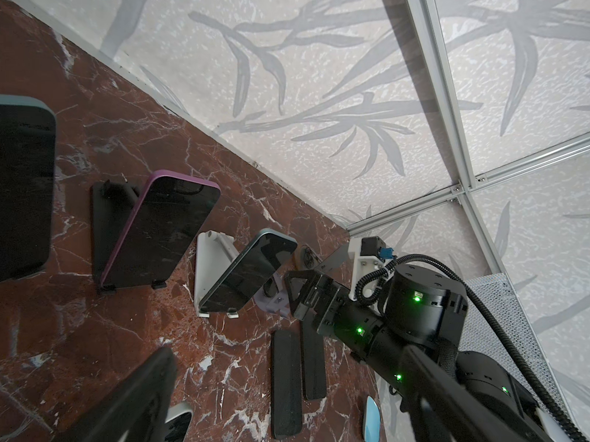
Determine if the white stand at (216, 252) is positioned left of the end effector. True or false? true
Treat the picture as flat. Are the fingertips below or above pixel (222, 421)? above
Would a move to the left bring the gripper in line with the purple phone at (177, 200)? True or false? true
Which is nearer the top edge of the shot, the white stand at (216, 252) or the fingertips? the white stand at (216, 252)
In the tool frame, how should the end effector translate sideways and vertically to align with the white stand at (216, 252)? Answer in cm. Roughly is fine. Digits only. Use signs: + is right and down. -11, 13
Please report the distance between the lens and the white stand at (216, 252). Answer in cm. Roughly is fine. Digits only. 40
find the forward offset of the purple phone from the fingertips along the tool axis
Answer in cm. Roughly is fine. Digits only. 15
